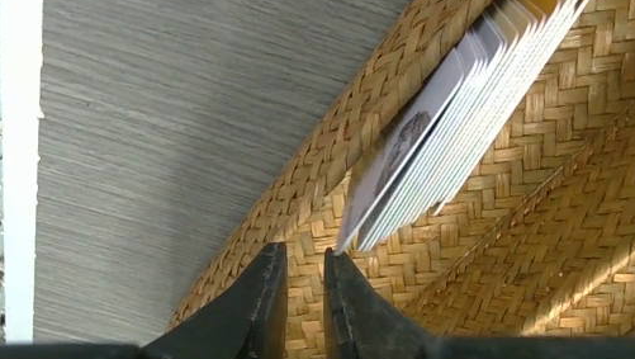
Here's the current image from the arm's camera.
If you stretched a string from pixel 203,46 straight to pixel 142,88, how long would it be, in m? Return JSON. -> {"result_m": 0.031}
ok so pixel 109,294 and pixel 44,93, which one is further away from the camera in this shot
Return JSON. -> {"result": "pixel 109,294"}
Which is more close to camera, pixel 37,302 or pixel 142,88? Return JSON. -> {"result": "pixel 142,88"}
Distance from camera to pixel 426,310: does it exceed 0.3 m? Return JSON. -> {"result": false}
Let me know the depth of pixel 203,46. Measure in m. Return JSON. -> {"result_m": 0.203}
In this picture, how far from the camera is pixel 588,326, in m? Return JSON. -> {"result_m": 0.243}
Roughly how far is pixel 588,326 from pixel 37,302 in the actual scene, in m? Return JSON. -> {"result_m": 0.265}
